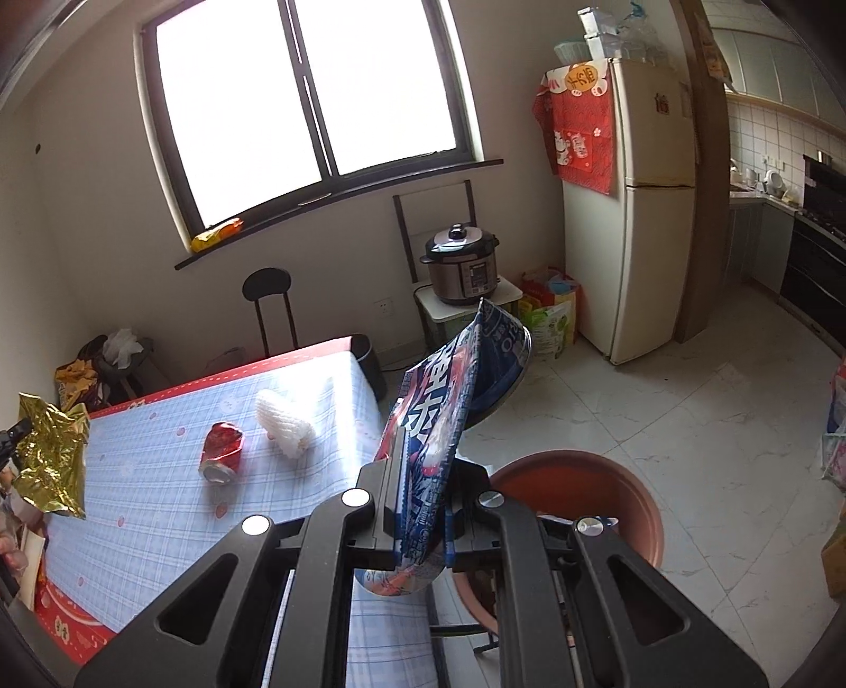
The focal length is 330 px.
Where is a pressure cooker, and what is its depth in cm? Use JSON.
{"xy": [459, 256], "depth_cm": 112.4}
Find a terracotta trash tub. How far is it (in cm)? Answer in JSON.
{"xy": [565, 483], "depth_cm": 39.7}
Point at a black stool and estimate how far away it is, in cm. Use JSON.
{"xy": [268, 280], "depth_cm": 116.5}
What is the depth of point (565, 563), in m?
0.06
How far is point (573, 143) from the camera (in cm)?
106.2
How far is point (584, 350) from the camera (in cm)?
153.6
